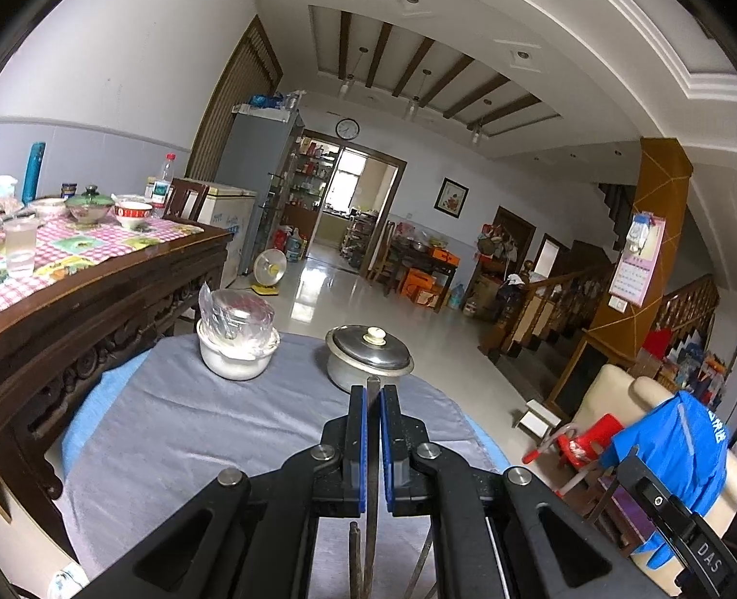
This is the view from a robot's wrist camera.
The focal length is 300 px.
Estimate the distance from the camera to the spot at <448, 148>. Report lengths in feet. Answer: 14.5 feet.
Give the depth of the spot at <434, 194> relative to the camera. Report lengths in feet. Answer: Looks like 15.3 feet.
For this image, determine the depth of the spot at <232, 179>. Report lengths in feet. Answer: Looks like 8.6 feet.
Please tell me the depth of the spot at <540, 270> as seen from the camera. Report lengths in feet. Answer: I'd estimate 17.5 feet.
